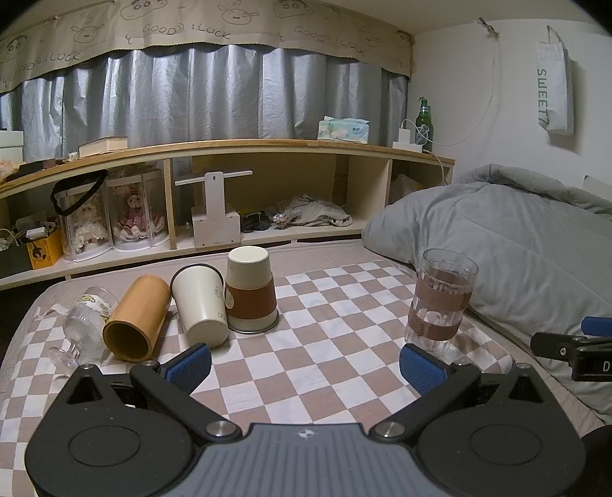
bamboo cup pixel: (138, 319)
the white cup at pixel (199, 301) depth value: 13.8 inches
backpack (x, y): Not in this picture
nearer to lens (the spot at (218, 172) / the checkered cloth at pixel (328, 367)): The checkered cloth at pixel (328, 367)
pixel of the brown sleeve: (251, 292)
